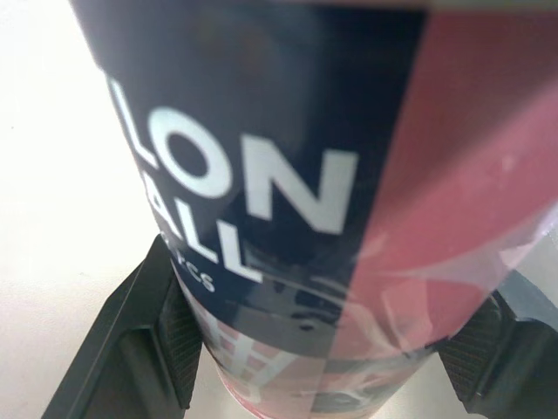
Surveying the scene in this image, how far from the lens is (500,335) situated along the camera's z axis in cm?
5.7

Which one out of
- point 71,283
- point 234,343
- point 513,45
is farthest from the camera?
point 71,283

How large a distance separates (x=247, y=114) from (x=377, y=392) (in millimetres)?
57

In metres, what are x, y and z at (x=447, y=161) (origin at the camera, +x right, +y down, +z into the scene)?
(0.018, -0.005, 0.038)

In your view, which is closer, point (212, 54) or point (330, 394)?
point (212, 54)

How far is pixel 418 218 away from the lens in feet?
0.139

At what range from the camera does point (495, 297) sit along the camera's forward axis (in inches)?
2.33

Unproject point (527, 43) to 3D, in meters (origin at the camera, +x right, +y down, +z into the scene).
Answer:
(0.023, -0.016, 0.032)

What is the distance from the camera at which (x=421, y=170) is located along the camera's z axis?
0.038m

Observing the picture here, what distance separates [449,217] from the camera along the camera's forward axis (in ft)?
0.140

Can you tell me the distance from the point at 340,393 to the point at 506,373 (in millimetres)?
29

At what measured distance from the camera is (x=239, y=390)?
7.3 centimetres

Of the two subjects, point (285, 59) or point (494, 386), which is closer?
point (285, 59)

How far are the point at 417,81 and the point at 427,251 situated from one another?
2.3cm

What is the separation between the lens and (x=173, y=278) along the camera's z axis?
6.4cm

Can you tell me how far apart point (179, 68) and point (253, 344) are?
4.3 centimetres

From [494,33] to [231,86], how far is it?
0.026 meters

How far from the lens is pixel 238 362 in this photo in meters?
0.063

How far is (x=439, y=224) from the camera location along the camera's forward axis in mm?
43

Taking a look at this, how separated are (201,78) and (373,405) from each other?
0.071 meters

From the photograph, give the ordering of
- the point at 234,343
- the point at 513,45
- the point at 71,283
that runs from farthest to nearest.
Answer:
the point at 71,283
the point at 234,343
the point at 513,45

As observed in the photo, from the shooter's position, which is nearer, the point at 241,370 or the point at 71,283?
the point at 241,370

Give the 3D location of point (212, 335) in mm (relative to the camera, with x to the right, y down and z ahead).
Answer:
(-12, 23, 63)
